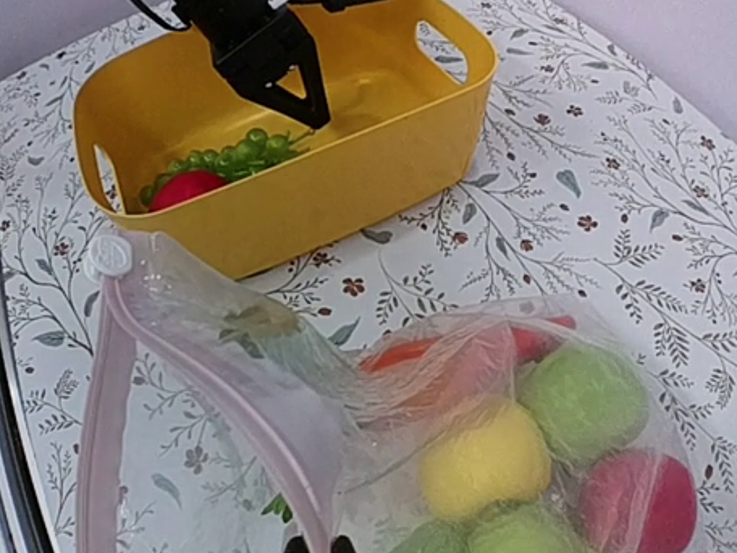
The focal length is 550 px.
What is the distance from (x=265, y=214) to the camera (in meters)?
0.35

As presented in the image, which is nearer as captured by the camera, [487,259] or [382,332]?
[382,332]

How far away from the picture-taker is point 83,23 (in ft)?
2.25

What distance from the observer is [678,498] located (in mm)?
256

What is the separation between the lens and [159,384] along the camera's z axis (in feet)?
1.23

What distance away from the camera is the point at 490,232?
1.415 ft

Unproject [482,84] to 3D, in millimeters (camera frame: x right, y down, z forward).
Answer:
(79, -129, 355)

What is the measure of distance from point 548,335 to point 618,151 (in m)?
0.23

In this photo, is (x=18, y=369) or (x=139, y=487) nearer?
(x=139, y=487)

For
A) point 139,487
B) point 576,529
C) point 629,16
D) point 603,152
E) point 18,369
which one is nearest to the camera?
point 576,529

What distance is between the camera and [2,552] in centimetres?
29.9

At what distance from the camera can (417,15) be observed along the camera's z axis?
45.1 cm

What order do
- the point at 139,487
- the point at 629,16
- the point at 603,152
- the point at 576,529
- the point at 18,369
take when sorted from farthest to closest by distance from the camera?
the point at 629,16 → the point at 603,152 → the point at 18,369 → the point at 139,487 → the point at 576,529

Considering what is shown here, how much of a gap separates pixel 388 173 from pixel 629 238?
0.689ft

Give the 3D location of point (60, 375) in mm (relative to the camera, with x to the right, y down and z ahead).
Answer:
(-239, 79, 378)

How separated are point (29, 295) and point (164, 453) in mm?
205

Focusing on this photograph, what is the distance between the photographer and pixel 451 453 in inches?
11.13

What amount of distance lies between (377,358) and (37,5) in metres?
0.70

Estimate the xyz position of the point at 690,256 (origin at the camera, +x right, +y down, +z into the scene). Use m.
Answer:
(0.271, -0.016, 0.409)

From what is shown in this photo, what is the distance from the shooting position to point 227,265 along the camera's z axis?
381 mm

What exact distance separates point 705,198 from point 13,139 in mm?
743

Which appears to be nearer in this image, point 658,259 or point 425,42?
point 658,259

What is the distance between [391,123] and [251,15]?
0.12 metres
